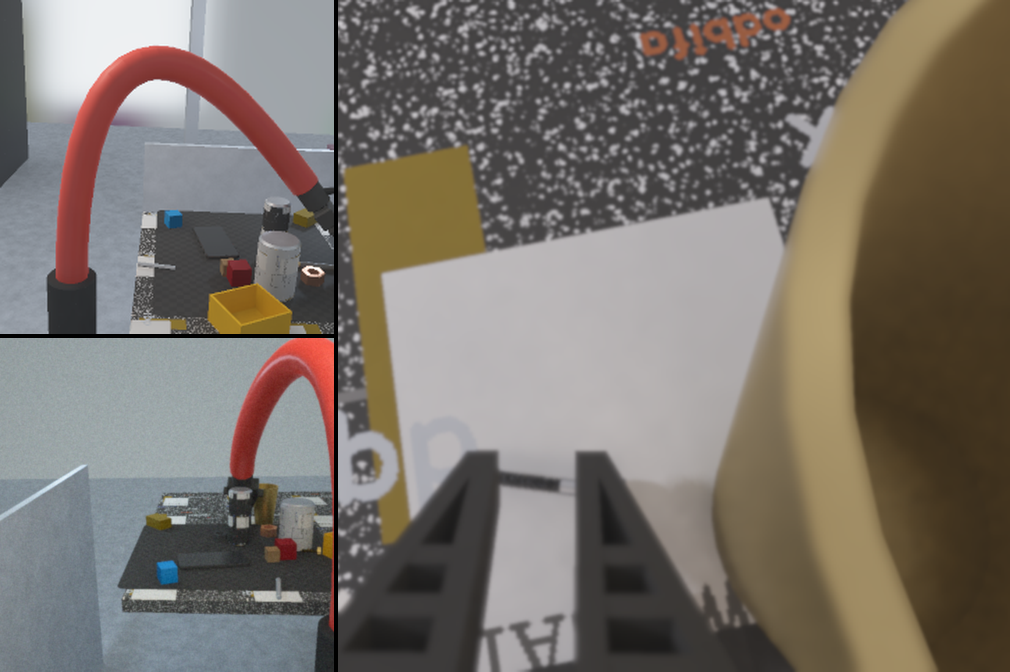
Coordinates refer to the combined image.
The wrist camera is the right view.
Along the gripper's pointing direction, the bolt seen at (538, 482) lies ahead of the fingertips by 0.5 in.
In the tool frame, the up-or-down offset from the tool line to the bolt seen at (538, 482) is 0.4 in down.
